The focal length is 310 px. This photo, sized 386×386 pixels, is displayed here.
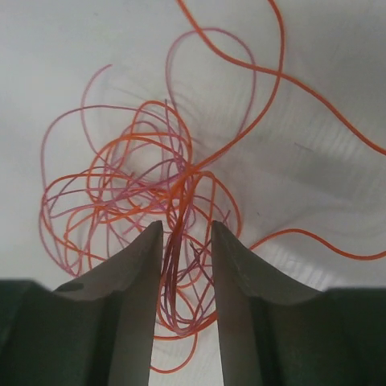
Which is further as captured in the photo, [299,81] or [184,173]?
[184,173]

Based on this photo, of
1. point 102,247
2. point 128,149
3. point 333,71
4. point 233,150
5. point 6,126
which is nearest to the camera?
point 333,71

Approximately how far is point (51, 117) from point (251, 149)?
17.7cm

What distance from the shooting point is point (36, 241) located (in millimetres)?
297

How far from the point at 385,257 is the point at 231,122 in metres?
0.104

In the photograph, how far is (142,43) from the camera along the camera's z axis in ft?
0.671

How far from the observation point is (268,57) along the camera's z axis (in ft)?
0.540

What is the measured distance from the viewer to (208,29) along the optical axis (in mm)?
180

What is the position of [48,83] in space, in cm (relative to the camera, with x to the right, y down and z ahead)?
(-12.0, -9.1, 25.7)

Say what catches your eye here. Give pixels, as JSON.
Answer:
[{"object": "cables", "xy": [171, 172]}]

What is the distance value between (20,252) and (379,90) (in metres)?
0.330

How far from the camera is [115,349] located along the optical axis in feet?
0.193

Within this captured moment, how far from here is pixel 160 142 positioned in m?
0.207

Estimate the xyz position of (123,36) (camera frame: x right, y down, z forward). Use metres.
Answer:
(-0.047, -0.106, 0.212)

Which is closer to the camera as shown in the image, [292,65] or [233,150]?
[292,65]

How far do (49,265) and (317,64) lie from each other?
0.272m

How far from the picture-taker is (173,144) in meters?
0.201

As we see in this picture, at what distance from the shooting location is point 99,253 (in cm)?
25.1
